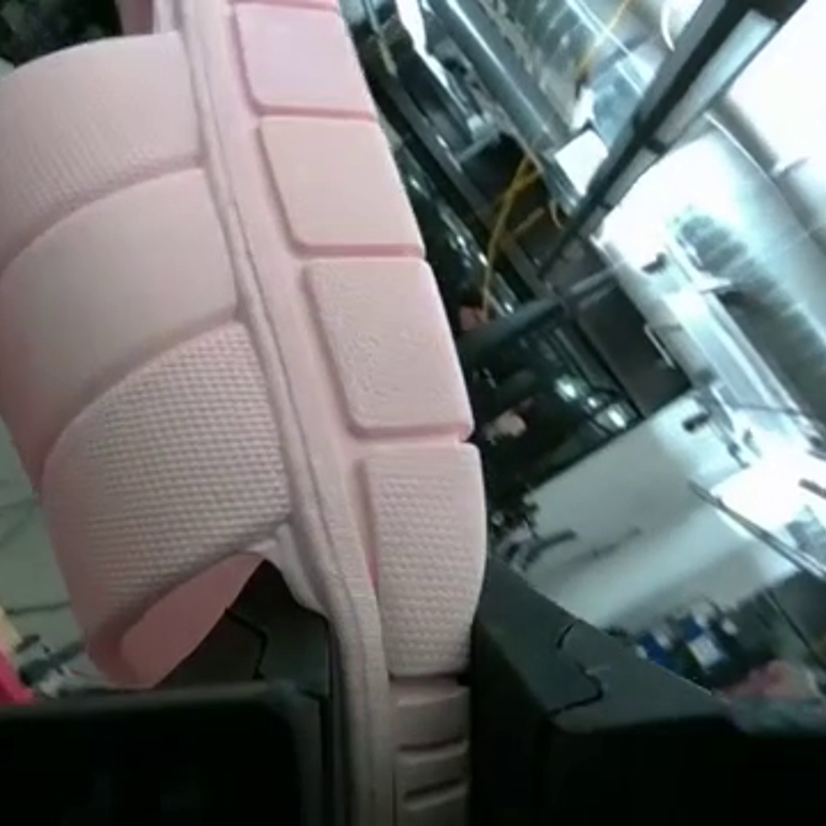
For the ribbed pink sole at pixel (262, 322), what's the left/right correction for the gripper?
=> 0.016 meters left
